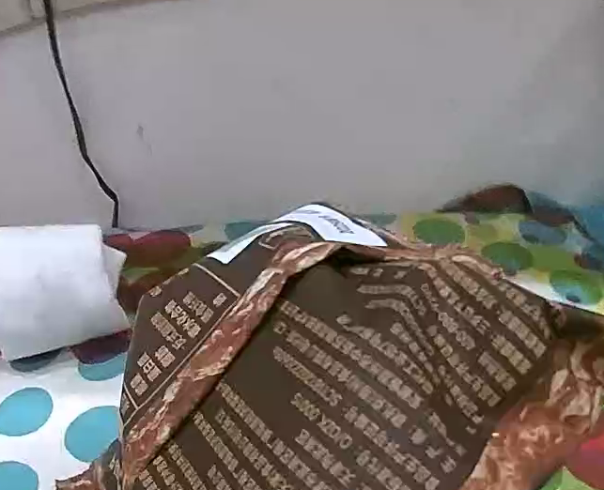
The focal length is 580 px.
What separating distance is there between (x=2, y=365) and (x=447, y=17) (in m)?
0.24

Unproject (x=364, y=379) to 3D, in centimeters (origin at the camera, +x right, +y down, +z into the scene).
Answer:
(0.9, 1.9, 8.1)

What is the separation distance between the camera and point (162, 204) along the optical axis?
0.29 meters

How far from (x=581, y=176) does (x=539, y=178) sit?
0.03m

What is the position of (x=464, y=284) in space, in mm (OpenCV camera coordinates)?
(23, 5, 82)

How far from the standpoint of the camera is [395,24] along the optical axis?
0.24 metres

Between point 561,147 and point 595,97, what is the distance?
0.109 feet

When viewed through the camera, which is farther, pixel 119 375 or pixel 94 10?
pixel 94 10

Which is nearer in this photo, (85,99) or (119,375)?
(119,375)

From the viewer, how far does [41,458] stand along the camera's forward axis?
0.539 ft

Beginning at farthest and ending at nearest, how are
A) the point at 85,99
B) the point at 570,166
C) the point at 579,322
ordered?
the point at 570,166 > the point at 85,99 > the point at 579,322

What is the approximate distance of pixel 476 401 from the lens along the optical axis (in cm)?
7.2

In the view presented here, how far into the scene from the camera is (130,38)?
24.4 centimetres

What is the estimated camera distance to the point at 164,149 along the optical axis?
27.3cm

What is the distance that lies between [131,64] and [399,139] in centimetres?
12.8

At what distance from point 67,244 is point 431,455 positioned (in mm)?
163

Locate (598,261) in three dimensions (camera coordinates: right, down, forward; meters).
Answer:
(0.138, 0.000, 0.246)

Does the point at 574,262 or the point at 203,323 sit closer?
the point at 203,323

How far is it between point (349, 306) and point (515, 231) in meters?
0.20

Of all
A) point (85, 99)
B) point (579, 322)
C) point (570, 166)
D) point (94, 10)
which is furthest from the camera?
point (570, 166)

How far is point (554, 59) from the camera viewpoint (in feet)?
0.83

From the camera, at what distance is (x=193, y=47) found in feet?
0.81

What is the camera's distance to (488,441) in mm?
69
